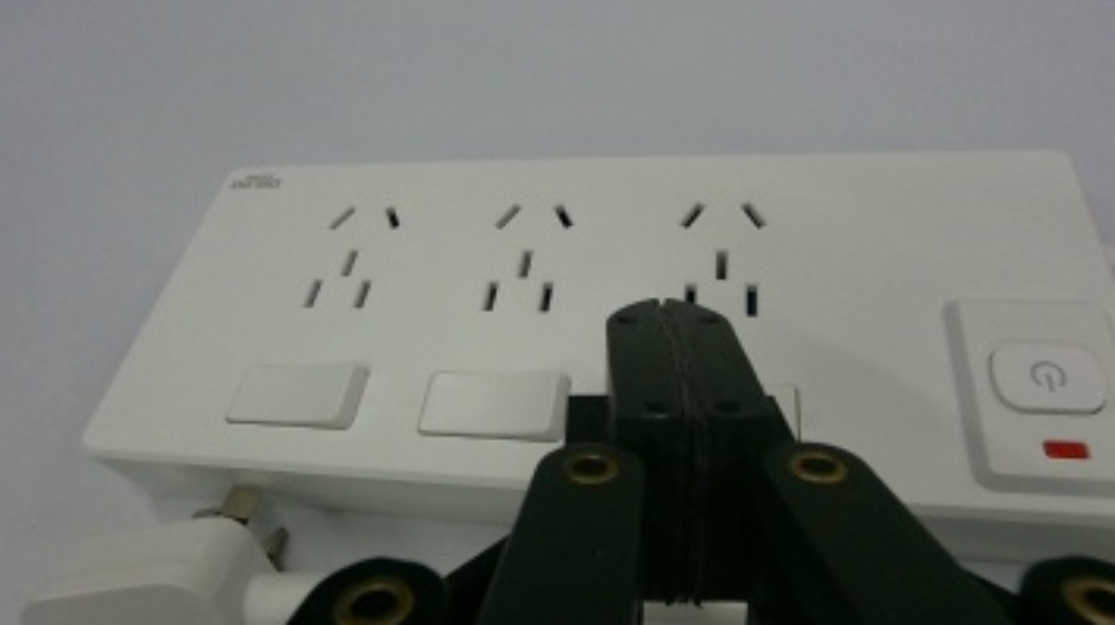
Give a pixel on a power switch, and its distance along the optical axis in centimeters.
Answer:
(1050, 387), 12.0 cm
Locate a white power strip and estimate the distance from the camera (centimeters).
Answer:
(610, 249), 15.4 cm
